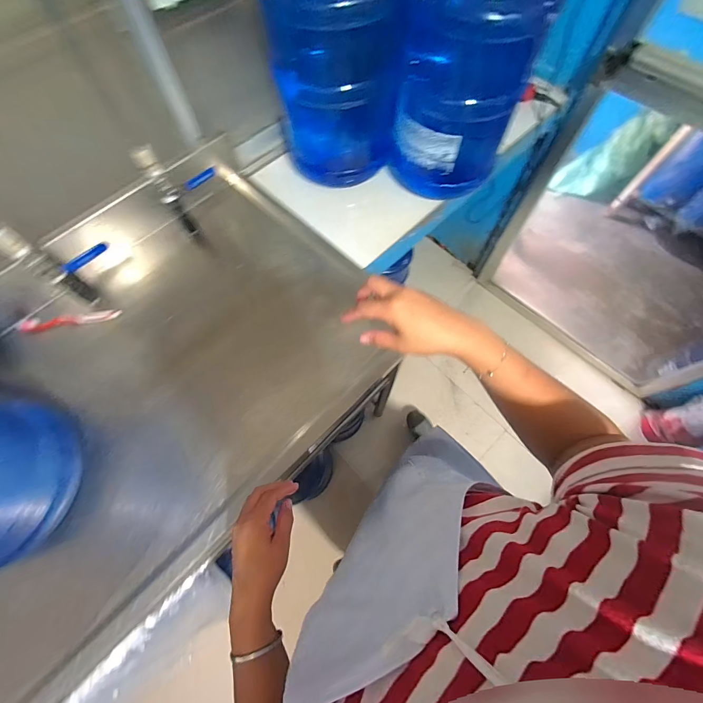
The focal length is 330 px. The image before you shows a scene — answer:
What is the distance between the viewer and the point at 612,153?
5.769 feet

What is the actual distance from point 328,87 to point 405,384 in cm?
114.7

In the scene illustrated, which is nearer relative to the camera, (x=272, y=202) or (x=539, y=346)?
(x=272, y=202)

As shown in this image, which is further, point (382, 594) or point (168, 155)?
point (168, 155)

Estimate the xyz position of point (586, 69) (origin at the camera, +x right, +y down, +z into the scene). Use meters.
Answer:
(0.637, -0.765, 0.885)

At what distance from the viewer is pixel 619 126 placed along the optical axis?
166.5cm

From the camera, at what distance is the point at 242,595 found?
0.359m

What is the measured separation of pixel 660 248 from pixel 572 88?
141.3 centimetres

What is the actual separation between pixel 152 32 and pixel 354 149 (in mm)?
419

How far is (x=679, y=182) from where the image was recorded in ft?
4.965

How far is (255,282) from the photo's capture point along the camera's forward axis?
655mm

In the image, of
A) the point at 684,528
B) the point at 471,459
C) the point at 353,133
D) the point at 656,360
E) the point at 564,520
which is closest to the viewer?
the point at 684,528

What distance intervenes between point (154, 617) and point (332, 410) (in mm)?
651

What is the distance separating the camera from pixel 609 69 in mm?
806

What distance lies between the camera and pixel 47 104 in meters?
0.682

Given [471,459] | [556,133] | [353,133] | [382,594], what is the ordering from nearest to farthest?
[382,594] → [353,133] → [471,459] → [556,133]

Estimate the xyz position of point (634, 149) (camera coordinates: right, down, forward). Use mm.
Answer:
(1433, -1020, 1648)

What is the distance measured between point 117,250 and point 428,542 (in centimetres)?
77.4

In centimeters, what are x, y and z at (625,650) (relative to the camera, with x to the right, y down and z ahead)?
(12.9, 14.1, 15.4)

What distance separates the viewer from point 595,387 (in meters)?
1.497

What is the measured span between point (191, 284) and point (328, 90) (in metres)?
0.518

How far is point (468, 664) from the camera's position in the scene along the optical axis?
7.08 inches

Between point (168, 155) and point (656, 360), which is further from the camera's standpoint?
point (656, 360)
